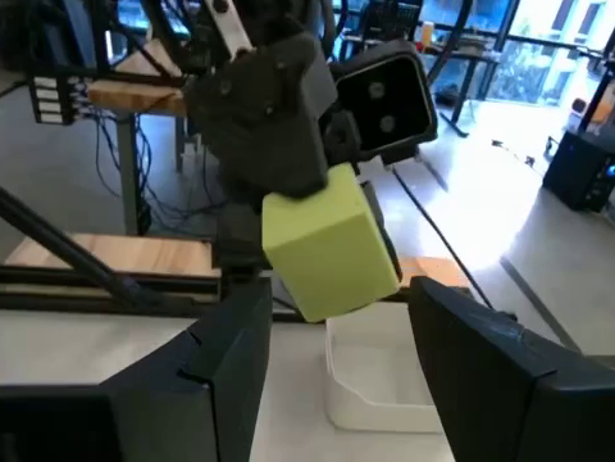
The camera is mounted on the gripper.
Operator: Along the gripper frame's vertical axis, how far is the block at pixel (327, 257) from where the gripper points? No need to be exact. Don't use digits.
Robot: up by one centimetre
